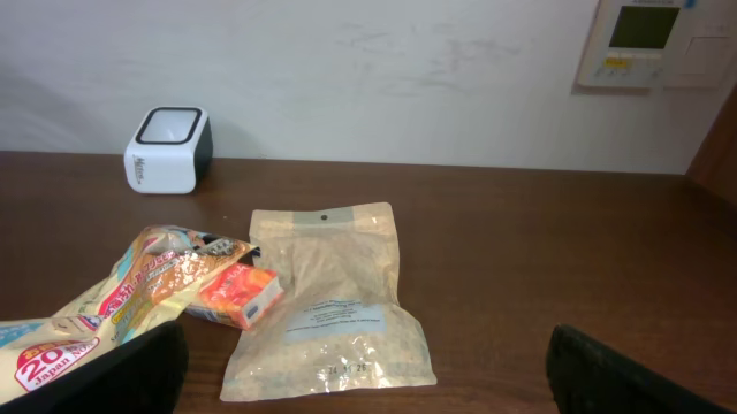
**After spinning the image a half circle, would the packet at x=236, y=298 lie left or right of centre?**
right

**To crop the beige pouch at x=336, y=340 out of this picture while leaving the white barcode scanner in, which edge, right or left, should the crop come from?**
right

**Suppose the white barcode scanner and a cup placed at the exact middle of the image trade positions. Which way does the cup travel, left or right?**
left

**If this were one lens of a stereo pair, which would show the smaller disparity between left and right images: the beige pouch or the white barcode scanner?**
the white barcode scanner

